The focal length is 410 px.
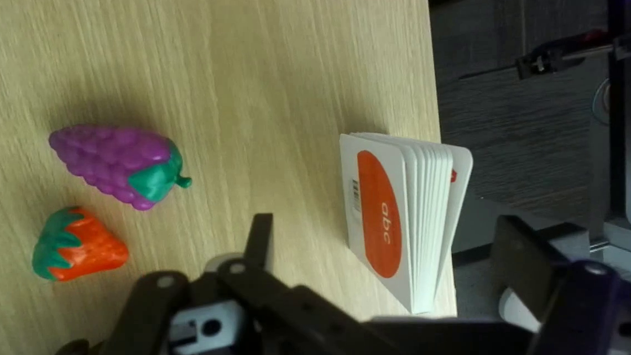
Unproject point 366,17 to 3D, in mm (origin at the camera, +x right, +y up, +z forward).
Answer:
(36, 112, 284)

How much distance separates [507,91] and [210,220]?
1228 mm

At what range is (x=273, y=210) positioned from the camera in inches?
11.50

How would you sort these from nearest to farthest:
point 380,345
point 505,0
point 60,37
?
point 380,345 → point 60,37 → point 505,0

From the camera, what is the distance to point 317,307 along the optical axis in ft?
0.299

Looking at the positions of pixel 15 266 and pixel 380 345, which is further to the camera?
pixel 15 266

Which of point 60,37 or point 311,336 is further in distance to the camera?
point 60,37

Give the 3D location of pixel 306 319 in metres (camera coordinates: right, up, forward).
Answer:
(-0.002, -0.031, 0.087)

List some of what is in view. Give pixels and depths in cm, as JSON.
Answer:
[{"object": "red-white book", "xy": [386, 210], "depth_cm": 23.2}]

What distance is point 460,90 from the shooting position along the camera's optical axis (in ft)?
4.032

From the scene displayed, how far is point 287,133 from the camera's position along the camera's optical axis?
28.4cm

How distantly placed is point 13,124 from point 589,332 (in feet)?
0.956

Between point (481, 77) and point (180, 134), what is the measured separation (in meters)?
1.170

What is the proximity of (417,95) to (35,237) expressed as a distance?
277 millimetres

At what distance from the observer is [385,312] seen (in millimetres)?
334

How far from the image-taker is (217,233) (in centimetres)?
28.5

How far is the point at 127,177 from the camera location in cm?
22.2

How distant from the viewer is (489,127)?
1279 millimetres
